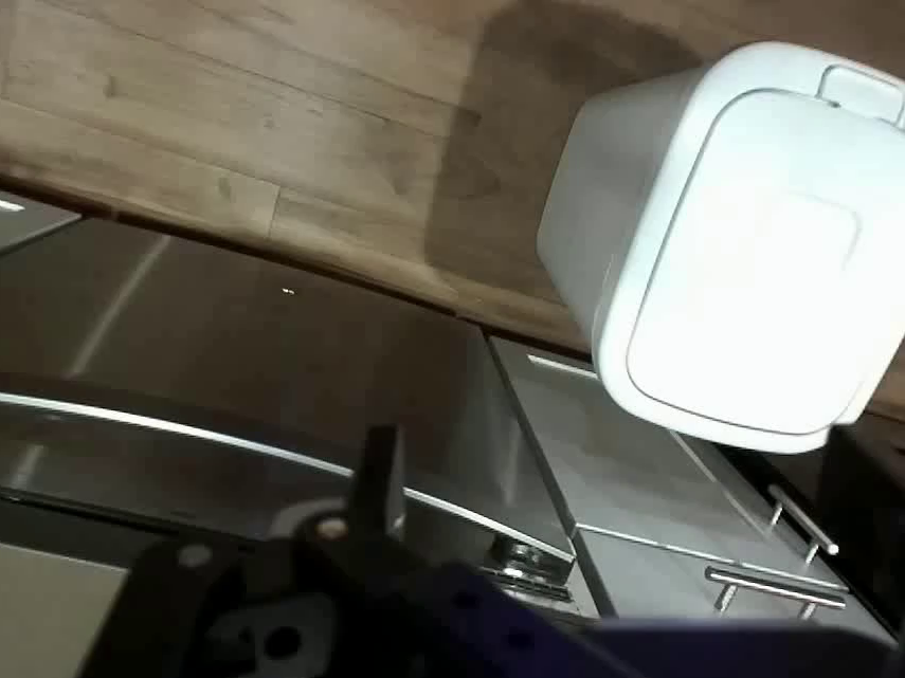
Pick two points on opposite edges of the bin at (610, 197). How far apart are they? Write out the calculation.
Real size ≈ 38.3 cm
Edges: (671, 429), (811, 49)
Apparent size = √((811 - 671)² + (429 - 49)²) = 405 px
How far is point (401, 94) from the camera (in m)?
1.238
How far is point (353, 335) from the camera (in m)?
1.002
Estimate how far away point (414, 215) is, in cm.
130.4
